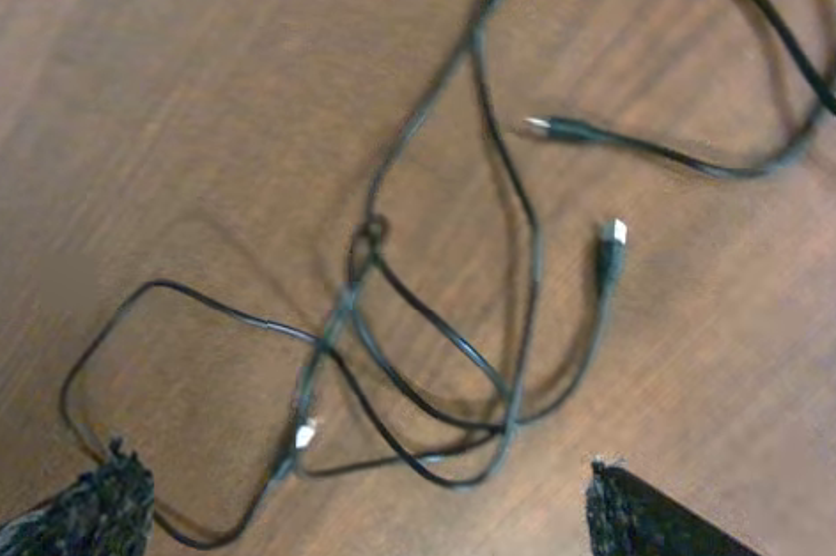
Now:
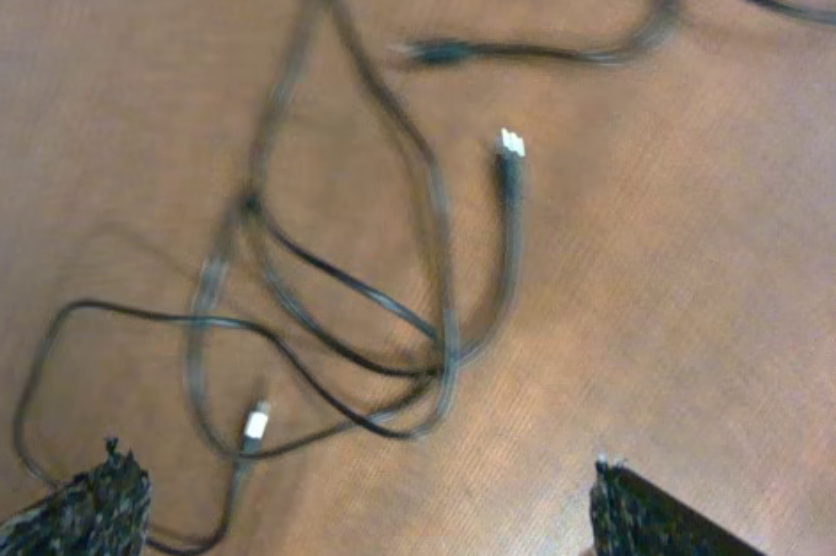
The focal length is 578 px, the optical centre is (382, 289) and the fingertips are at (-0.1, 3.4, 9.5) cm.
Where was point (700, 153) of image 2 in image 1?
[800, 285]
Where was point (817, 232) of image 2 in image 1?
out of view
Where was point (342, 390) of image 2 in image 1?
[394, 425]
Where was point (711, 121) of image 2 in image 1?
[817, 257]
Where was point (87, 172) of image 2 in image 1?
[194, 159]
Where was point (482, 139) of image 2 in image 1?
[591, 221]
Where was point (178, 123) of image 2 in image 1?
[294, 135]
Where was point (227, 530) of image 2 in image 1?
[243, 532]
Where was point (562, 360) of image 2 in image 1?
[618, 448]
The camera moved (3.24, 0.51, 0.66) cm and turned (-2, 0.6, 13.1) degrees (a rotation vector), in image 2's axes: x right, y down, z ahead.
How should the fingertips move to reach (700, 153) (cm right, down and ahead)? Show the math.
Same point in image 1: (800, 285)
Lens distortion: small
Corrected for the turn = (800, 285) rotated by (2, -0.6, -13.1) degrees = (778, 171)
Shift in x = 778 - 700 = 78 px
Pixels from centre = 778 - 382 = 396 px
Depth = (focal length * move right - pixels from centre * move ahead) / shift = (578 * 3.24 - 396 * 0.66) / 78 = (1872.72 - 261.36) / 78 = 1611.36 / 78 = 20.7 cm
Right of the camera ~ 11.6 cm
Down from the camera ~ -4.9 cm
Offset = (right, down, depth) - fingertips = (11.6, -4.9, 20.7) - (-0.1, 3.4, 9.5) = (11.7, -8.3, 11.2) cm
If I closed now, would that point be between the fingertips? no
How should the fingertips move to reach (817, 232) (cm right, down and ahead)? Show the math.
Same point in image 1: out of view, so can't triangulate
Depth by eye ~ 19.5 cm
Right of the camera ~ 14.9 cm
Down from the camera ~ -1.9 cm
Offset = (right, down, depth) - fingertips = (14.9, -1.9, 19.5) - (-0.1, 3.4, 9.5) = (15.0, -5.3, 10.0) cm
If I closed now, would that point be between the fingertips? no
